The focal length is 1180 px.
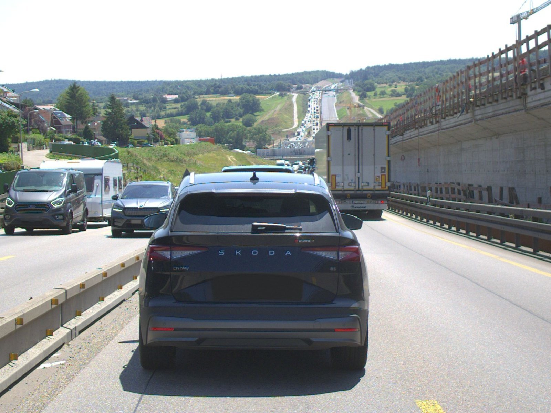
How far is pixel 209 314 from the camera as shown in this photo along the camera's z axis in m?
8.34

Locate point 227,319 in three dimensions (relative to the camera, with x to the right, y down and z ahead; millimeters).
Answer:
(-342, 793, 8352)

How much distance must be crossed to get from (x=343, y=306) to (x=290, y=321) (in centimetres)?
41

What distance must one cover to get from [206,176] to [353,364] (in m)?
2.16

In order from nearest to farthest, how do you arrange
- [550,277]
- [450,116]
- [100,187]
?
[550,277]
[100,187]
[450,116]

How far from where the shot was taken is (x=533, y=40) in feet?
124

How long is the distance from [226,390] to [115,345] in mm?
2655

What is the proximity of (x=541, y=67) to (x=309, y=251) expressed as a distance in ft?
98.2

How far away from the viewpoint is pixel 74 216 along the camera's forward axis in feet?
118

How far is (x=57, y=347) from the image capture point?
33.1 ft

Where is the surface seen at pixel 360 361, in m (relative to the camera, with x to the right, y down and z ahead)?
(0.64, 1.15, 8.86)

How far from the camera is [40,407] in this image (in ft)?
26.6

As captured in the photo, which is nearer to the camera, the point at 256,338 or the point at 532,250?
the point at 256,338

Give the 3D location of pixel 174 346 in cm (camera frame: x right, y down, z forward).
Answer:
(-73, 99, 842)

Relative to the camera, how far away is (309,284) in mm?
8418

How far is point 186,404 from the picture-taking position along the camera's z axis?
815cm

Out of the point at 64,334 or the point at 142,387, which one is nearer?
the point at 142,387

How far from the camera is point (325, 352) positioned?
8411 millimetres

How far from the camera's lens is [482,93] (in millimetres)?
48451

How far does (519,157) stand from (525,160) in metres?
1.42

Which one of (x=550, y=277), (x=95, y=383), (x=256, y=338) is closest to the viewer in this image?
(x=256, y=338)

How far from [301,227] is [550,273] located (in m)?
12.2
